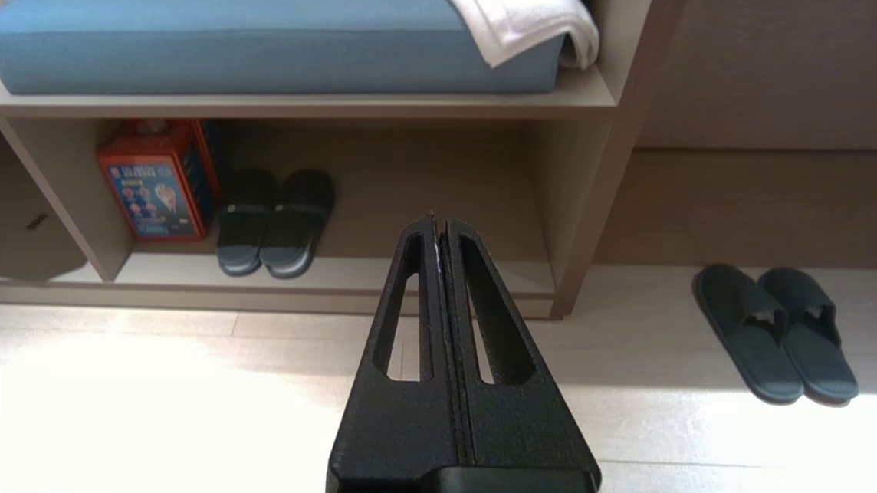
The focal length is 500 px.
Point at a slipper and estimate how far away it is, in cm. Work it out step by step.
Location: (746, 314)
Endpoints: (715, 265), (796, 398)
Apparent size = √((796 − 715)² + (398 − 265)²) = 156 px
True size ≈ 26.0 cm
Distance from the camera = focal length × true size / apparent size = 500 × 26.0 / 156 = 83.3 cm
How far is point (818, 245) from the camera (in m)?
0.996
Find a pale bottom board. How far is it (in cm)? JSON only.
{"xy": [95, 404], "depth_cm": 80.3}
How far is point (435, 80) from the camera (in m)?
0.610
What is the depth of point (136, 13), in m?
0.598
